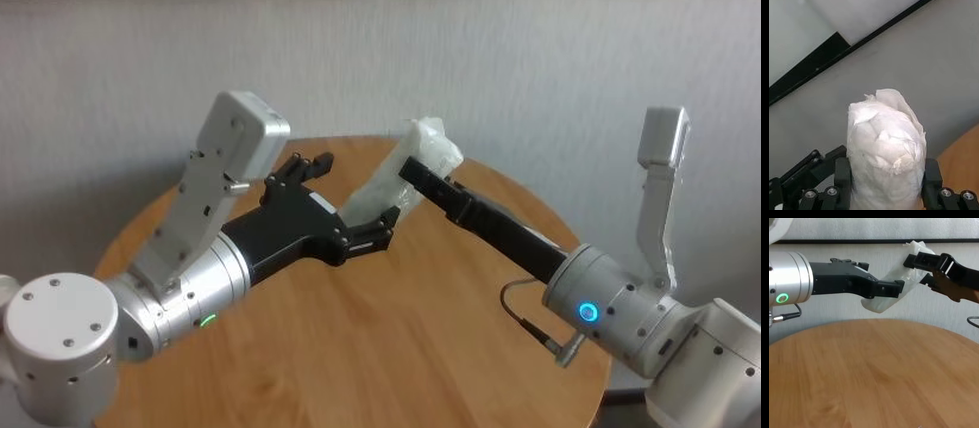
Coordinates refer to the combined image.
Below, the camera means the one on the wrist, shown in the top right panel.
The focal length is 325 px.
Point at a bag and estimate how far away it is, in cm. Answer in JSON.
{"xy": [885, 157], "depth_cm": 13.6}
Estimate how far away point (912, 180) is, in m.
0.142
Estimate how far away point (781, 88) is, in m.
1.080
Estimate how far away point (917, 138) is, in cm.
14.3
